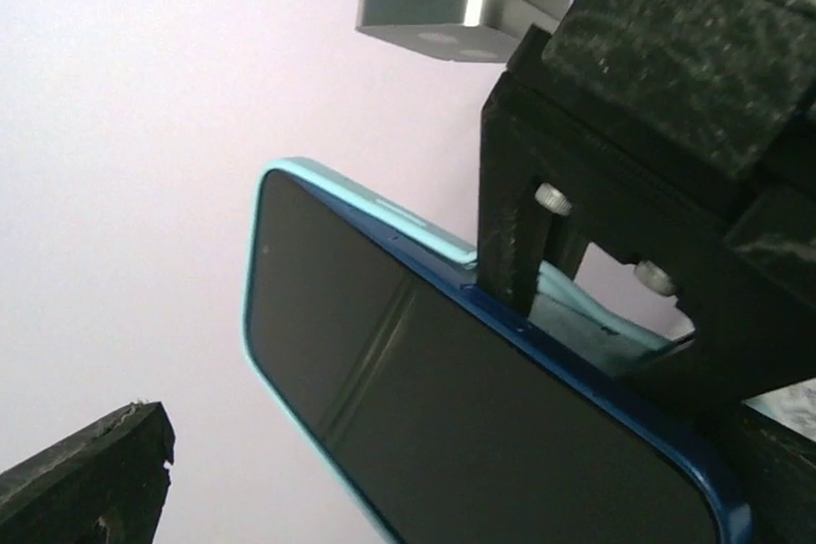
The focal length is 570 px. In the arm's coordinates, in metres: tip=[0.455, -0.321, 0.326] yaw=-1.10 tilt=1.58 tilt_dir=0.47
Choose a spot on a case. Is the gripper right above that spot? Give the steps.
Case: at (591, 315)
Going straight down, the gripper lands at: (532, 521)
Gap right in the picture ~ 0.029 m
Gap up in the picture ~ 0.026 m
Picture right, in the arm's axes = (cos(yaw), sin(yaw)) = (cos(-1.10), sin(-1.10)) = (0.454, -0.891)
Picture up, in the arm's axes = (-sin(yaw), cos(yaw)) = (0.891, 0.454)
Move = gap right * picture right + gap up * picture up = 0.029 * (0.454, -0.891) + 0.026 * (0.891, 0.454) = (0.036, -0.014) m
Goal = tip + move = (0.455, -0.321) + (0.036, -0.014) = (0.491, -0.335) m
Distance to move = sqrt(0.036**2 + (-0.014)**2) = 0.039 m
Lined up (within 0.02 m)? 0.039 >= 0.02, so no
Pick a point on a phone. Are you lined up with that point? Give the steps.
Phone: at (449, 400)
Going straight down, the gripper lands at: (532, 521)
Gap right in the picture ~ -0.004 m
Gap up in the picture ~ 0.020 m
Picture right, in the arm's axes = (cos(yaw), sin(yaw)) = (cos(-1.10), sin(-1.10)) = (0.454, -0.891)
Picture up, in the arm's axes = (-sin(yaw), cos(yaw)) = (0.891, 0.454)
Move = gap right * picture right + gap up * picture up = -0.004 * (0.454, -0.891) + 0.020 * (0.891, 0.454) = (0.016, 0.013) m
Goal = tip + move = (0.455, -0.321) + (0.016, 0.013) = (0.471, -0.308) m
Distance to move = sqrt(0.016**2 + 0.013**2) = 0.021 m
Lined up (within 0.02 m)? 0.021 >= 0.02, so no
